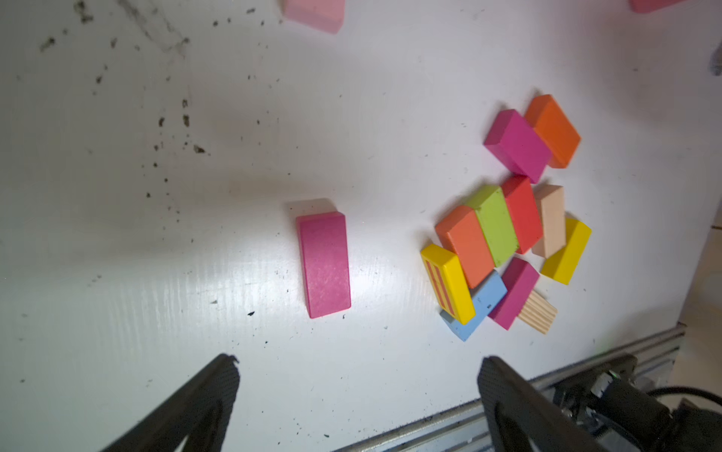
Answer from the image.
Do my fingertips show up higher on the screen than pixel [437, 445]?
yes
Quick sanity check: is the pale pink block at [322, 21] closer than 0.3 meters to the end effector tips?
yes
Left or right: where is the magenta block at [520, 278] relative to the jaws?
right
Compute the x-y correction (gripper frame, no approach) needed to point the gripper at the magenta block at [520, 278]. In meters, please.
right: 0.148 meters, down: 0.057 meters
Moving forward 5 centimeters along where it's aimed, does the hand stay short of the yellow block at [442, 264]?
yes
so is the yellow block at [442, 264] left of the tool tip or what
no
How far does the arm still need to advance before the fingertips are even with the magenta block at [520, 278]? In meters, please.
approximately 0.123 meters
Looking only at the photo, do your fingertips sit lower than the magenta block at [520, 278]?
yes
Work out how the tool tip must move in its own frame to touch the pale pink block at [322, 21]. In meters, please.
left: 0.020 meters, up: 0.118 meters, forward: 0.099 meters
